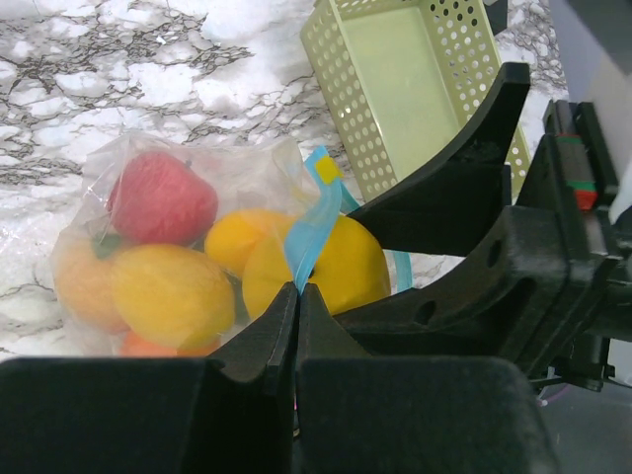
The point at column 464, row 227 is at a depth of 198 millimetres.
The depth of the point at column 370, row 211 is 207 millimetres.
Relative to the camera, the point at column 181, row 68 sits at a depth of 377 millimetres.
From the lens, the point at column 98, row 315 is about 263 millimetres away.
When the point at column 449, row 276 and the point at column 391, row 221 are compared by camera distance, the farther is the point at column 391, row 221.
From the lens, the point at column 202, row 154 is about 366 millimetres away.
